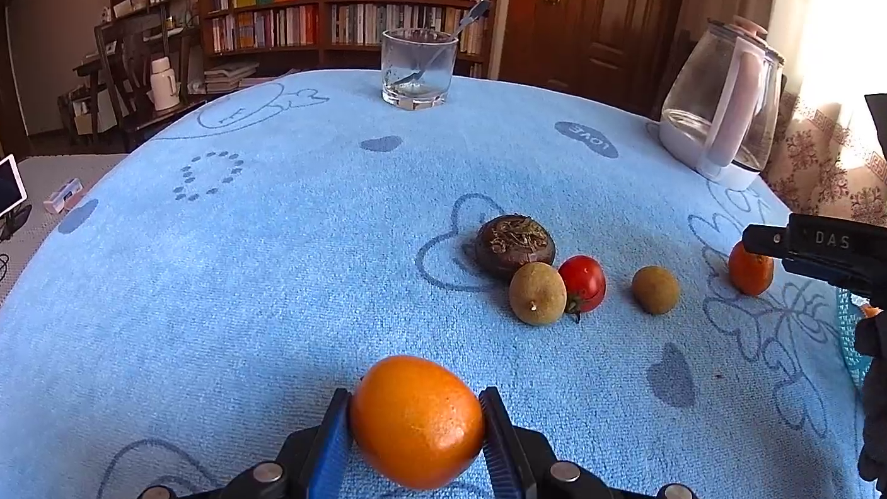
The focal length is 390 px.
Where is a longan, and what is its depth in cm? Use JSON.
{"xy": [537, 293], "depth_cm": 16.2}
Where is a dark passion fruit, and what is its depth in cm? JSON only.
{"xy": [515, 246], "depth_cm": 18.4}
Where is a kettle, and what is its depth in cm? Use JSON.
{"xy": [720, 104], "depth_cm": 26.7}
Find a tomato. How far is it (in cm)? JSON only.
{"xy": [582, 282], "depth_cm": 17.0}
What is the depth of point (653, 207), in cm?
25.9
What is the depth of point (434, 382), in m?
0.10
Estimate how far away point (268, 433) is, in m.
0.13
